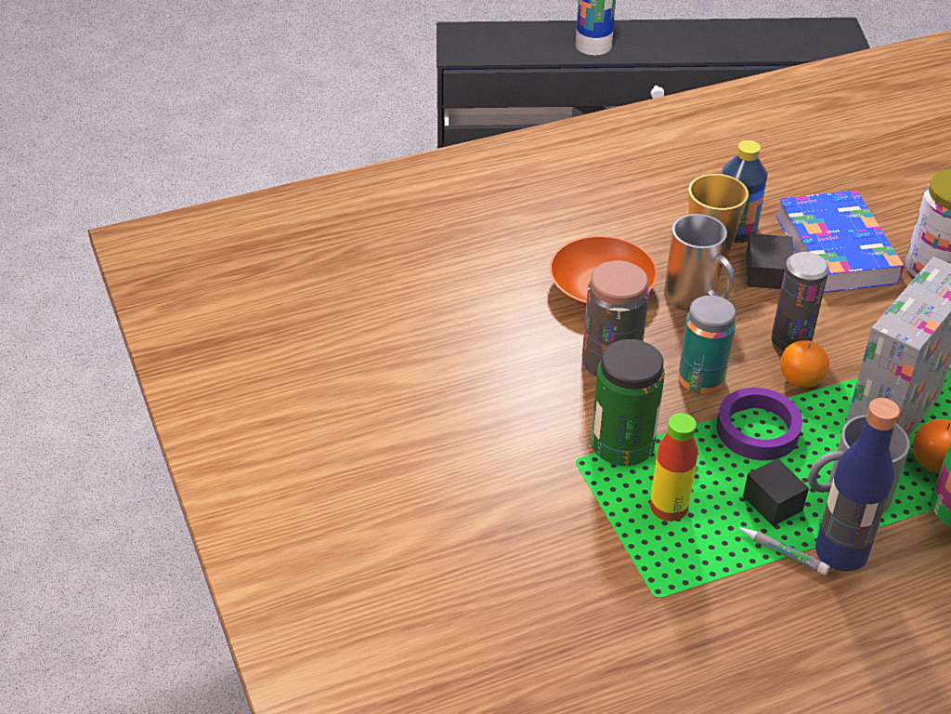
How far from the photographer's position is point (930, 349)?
160.3cm

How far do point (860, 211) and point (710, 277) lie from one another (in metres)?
0.295

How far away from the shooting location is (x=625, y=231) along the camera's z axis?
202.9cm

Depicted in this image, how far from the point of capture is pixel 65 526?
103.40 inches

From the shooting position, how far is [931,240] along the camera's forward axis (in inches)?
74.66

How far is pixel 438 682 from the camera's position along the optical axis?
1.478 meters

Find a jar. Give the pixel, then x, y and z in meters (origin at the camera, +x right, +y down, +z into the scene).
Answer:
(627,402), at (0.174, 0.052, 1.618)

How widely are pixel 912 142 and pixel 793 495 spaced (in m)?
0.821

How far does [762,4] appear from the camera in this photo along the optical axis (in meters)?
4.035

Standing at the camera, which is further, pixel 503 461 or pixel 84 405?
pixel 84 405

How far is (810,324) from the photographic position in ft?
5.940

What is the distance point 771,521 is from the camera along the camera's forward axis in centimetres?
163.2

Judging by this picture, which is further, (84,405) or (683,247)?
(84,405)

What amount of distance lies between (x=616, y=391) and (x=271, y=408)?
1.452 ft

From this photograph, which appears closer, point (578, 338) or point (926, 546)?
point (926, 546)

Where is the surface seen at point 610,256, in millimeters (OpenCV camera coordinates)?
(188, -140, 1967)

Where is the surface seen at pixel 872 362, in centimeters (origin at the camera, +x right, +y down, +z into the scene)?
(45.3, 0.6, 161.1)

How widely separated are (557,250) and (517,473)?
1.269 ft
